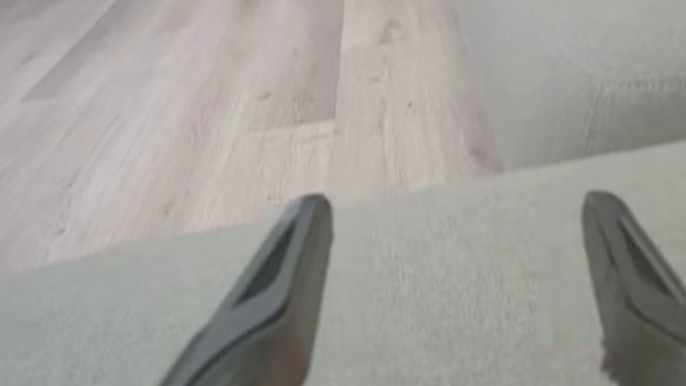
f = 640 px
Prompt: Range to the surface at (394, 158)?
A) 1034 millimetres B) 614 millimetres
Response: A)

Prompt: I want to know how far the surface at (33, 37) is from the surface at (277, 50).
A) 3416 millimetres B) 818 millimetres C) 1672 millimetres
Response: B)

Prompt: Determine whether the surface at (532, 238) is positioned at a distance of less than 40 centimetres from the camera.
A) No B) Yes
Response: B)

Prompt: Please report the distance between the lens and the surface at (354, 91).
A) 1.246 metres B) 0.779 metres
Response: A)

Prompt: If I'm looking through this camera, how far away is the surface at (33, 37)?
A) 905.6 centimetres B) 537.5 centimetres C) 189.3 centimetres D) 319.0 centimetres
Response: C)

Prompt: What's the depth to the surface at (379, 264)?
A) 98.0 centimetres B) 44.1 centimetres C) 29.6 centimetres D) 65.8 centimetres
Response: C)

